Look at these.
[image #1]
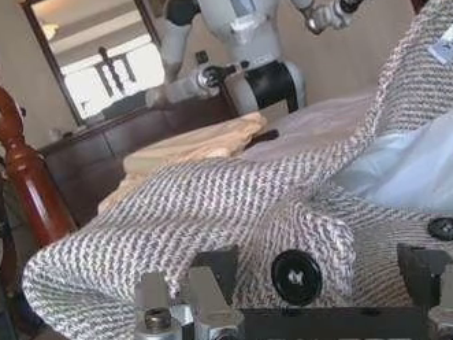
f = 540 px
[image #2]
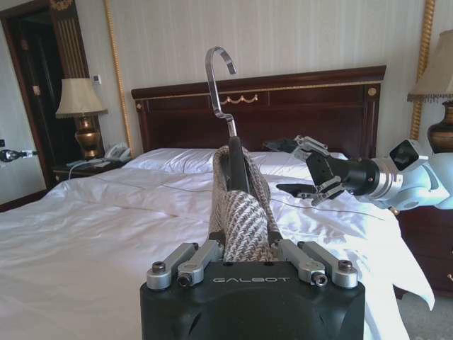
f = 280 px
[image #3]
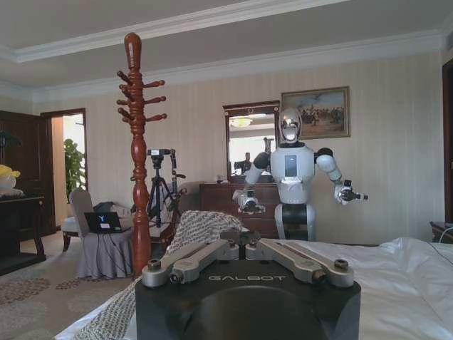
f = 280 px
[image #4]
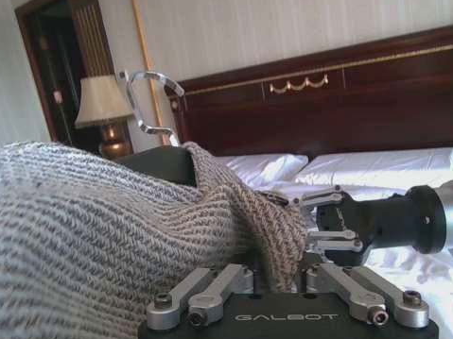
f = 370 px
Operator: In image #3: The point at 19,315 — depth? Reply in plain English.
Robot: The camera sees the point at 19,315 at a depth of 2.07 metres.
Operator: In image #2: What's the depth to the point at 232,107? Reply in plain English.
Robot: Measured from the camera, the point at 232,107 is 2.10 metres away.
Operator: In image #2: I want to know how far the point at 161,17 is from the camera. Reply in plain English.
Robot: The distance from the camera to the point at 161,17 is 2.18 metres.
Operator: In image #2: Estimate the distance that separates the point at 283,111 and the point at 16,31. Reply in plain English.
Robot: The vector from the point at 283,111 to the point at 16,31 has a length of 3.08 metres.
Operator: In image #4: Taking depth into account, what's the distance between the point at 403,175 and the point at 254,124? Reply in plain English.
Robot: The estimated distance from the point at 254,124 to the point at 403,175 is 1.03 metres.
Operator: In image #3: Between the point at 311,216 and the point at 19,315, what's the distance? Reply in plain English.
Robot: The distance from the point at 311,216 to the point at 19,315 is 2.28 metres.
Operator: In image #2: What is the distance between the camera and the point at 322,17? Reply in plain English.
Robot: The camera sees the point at 322,17 at a depth of 1.74 metres.
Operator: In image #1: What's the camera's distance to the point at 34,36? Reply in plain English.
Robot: Along the camera's viewing axis, the point at 34,36 is 3.51 metres out.
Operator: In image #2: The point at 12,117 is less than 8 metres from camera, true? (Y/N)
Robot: Y
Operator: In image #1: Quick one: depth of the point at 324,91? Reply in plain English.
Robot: The estimated depth of the point at 324,91 from the camera is 3.78 metres.
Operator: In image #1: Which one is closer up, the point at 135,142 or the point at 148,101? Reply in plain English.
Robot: Looking at the point at 135,142 and the point at 148,101, what sits nearer the lens is the point at 148,101.
